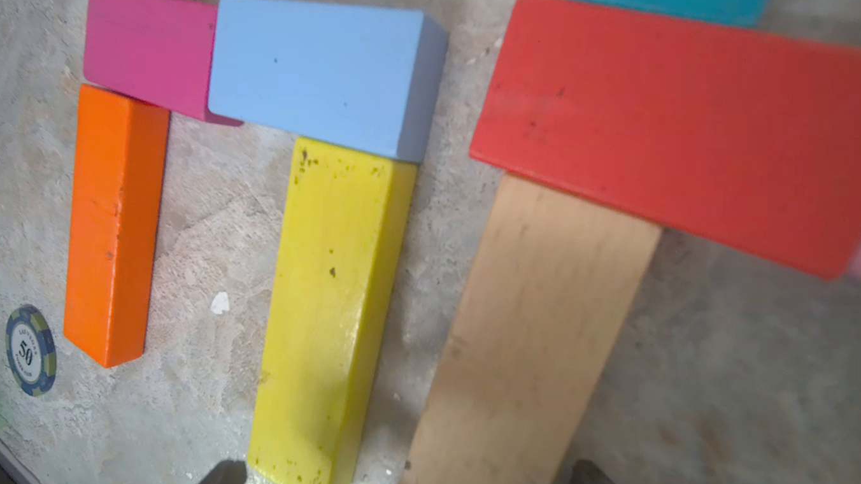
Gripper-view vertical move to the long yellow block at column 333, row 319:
up
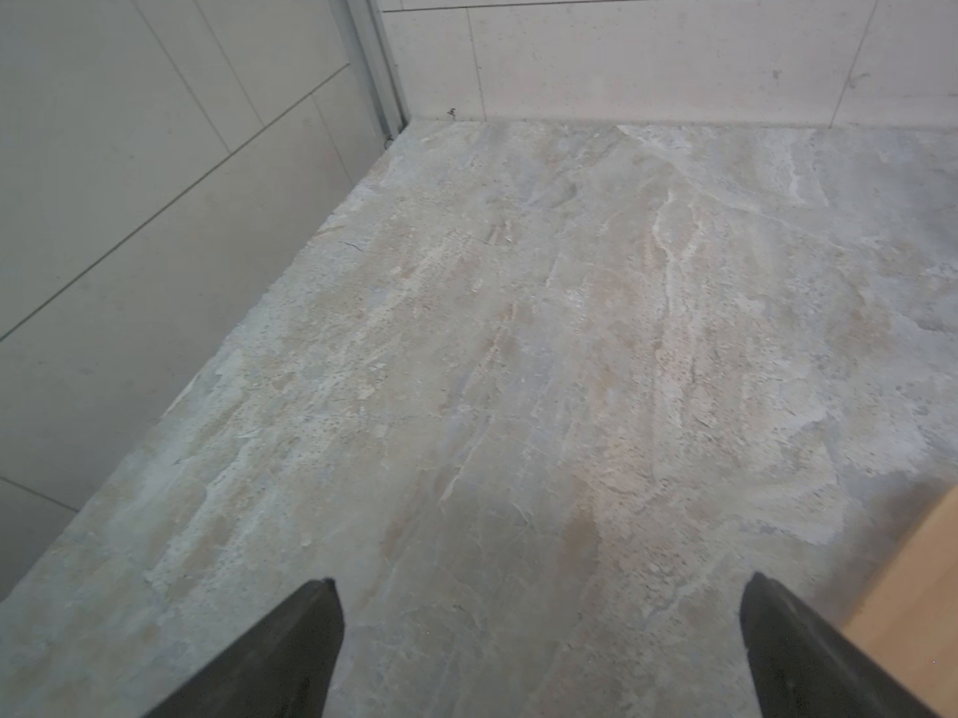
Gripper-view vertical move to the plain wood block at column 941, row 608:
down
